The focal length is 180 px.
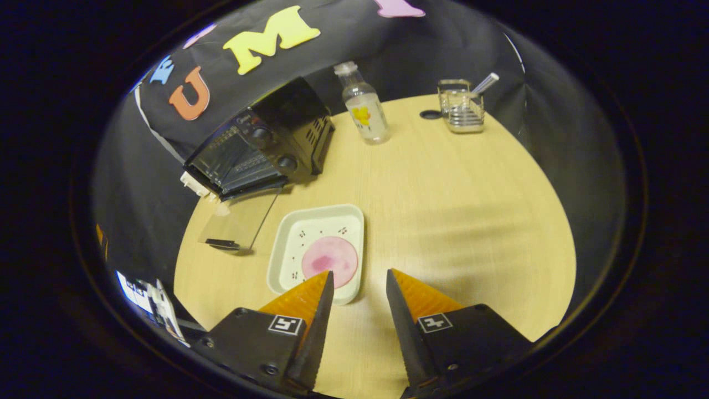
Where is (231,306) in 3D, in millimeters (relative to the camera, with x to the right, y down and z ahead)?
(-246, 231, 227)

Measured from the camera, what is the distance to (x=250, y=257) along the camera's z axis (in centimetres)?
27.8

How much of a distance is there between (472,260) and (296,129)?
1.137ft

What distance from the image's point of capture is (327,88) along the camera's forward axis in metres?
0.502

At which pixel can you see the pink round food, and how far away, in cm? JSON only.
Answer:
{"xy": [330, 260], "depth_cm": 21.9}

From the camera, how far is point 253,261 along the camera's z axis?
0.881 feet

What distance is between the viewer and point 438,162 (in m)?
0.257

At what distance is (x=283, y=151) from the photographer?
0.869ft

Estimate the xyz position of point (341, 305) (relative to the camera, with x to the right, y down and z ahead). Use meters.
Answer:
(-0.016, 0.137, 0.180)

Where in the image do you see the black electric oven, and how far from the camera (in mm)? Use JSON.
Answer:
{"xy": [260, 149], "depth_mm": 255}

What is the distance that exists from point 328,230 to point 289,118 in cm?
22.7

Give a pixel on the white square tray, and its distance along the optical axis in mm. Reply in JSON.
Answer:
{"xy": [288, 244], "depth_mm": 262}

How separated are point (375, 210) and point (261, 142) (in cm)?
21.2

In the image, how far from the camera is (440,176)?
241 mm

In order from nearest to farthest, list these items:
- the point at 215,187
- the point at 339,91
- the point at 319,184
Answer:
the point at 319,184, the point at 215,187, the point at 339,91

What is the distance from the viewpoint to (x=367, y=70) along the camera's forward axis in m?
0.411

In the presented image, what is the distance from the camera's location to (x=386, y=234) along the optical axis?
0.220 metres

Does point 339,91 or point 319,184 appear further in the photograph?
point 339,91

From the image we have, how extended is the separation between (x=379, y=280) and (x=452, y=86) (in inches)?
15.95

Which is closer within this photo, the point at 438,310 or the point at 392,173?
the point at 438,310
